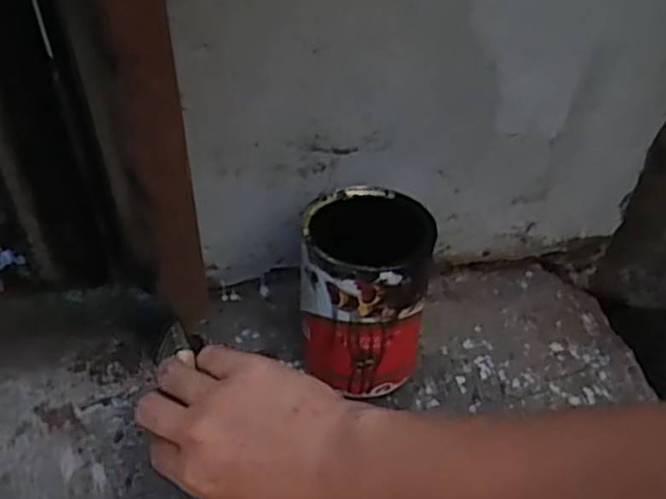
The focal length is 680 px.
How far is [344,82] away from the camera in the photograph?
477mm

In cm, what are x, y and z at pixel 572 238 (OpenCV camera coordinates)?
(22.7, -1.1, 64.7)

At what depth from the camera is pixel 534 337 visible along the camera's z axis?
61.4 centimetres

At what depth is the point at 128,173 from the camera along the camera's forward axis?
1.205 ft

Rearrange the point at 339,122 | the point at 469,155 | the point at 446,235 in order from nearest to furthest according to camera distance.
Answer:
the point at 339,122 < the point at 469,155 < the point at 446,235

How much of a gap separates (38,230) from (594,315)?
1.658ft

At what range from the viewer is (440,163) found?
0.558 meters

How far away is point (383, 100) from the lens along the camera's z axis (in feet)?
1.634

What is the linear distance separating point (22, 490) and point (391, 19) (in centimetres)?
41.5

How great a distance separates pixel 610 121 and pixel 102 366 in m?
0.448

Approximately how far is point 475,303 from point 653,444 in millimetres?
400

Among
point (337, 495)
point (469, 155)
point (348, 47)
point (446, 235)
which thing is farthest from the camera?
point (446, 235)

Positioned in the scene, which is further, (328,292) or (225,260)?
(225,260)

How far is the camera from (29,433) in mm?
489

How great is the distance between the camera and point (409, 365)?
1.787 ft

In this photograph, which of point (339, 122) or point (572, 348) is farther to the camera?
point (572, 348)

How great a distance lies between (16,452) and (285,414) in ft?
0.880

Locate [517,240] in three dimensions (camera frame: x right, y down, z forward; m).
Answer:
(0.171, -0.008, 0.631)

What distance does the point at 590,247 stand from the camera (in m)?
0.664

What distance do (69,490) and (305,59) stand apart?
345mm

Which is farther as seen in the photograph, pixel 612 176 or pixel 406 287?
pixel 612 176

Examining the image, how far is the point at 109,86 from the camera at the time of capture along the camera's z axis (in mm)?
325

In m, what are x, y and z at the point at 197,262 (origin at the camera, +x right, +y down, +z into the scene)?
(-0.089, 0.008, 0.444)
